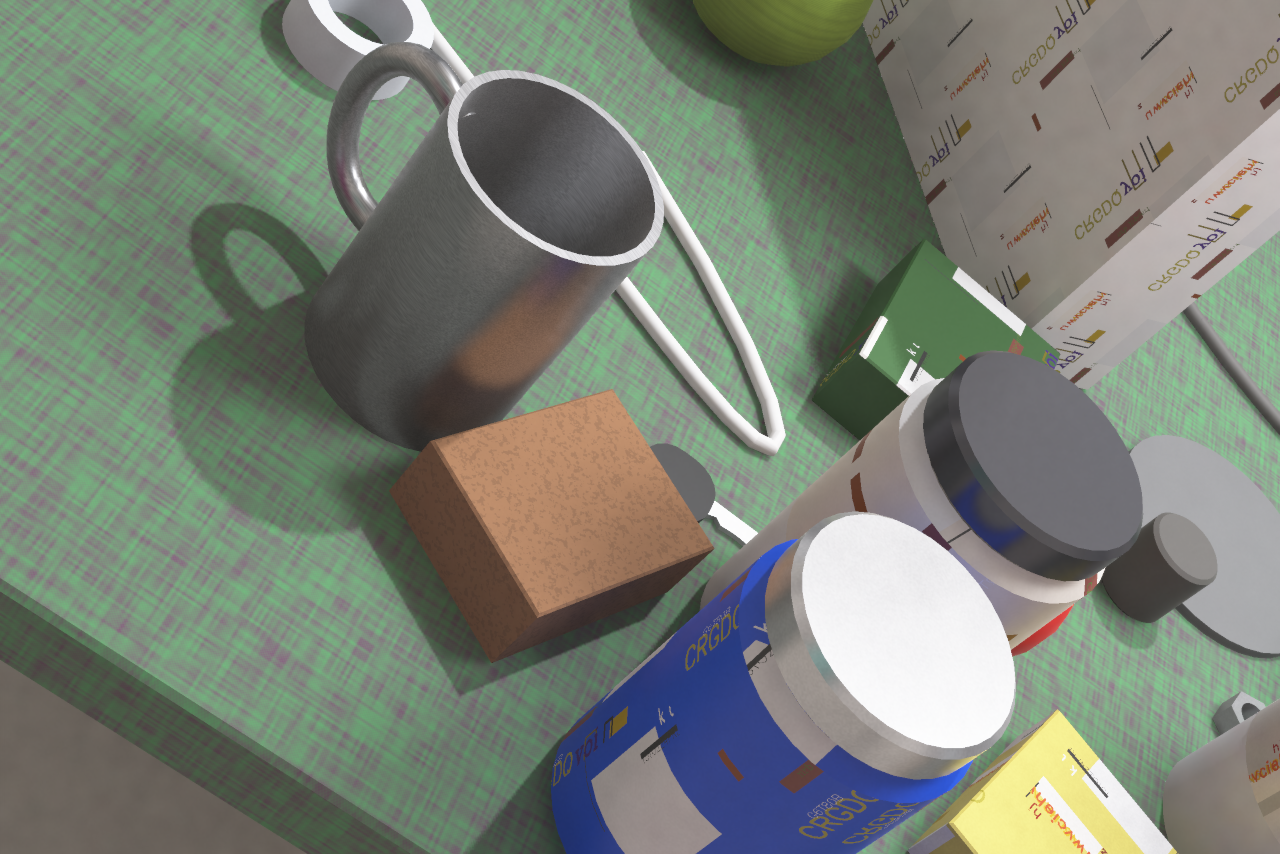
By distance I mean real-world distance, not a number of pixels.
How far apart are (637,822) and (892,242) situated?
0.35 m

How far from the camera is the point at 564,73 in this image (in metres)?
0.74

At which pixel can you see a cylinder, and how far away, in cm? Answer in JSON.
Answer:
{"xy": [1161, 568], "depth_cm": 71.6}

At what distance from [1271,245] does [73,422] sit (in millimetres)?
636

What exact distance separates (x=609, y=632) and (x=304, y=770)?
0.382 ft

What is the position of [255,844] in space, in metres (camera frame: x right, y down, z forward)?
(-0.230, 0.250, 1.186)

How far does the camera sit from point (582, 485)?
58.0cm

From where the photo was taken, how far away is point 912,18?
84.3cm

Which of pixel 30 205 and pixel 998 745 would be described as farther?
pixel 998 745

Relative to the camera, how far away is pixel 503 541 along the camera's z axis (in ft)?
1.81

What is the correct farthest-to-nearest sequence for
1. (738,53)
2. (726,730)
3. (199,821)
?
(199,821) → (738,53) → (726,730)

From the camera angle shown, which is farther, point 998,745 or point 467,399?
point 998,745

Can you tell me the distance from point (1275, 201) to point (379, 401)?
34.4 cm

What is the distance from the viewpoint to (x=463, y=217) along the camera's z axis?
52.9 centimetres

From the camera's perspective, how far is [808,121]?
0.81 m

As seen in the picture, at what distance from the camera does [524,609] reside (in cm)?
54.6

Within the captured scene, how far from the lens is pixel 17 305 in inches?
21.41

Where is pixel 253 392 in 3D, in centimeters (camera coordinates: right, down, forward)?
(-11.2, -1.0, 57.1)

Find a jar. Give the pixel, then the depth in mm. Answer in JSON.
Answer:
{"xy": [796, 705], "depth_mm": 469}
